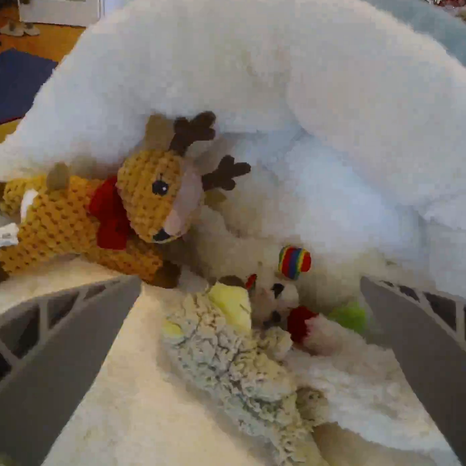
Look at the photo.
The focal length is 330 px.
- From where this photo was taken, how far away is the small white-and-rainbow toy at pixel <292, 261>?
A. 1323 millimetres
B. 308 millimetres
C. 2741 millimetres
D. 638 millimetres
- B.
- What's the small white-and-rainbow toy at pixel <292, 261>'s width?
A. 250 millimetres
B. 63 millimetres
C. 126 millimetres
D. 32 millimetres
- D.
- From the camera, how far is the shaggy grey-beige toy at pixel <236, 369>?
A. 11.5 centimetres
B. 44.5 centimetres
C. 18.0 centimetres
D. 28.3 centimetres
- C.
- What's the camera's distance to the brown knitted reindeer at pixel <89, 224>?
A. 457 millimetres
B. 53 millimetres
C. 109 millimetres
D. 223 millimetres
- D.
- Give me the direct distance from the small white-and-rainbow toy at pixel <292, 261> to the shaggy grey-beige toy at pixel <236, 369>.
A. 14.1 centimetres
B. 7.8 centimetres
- A.
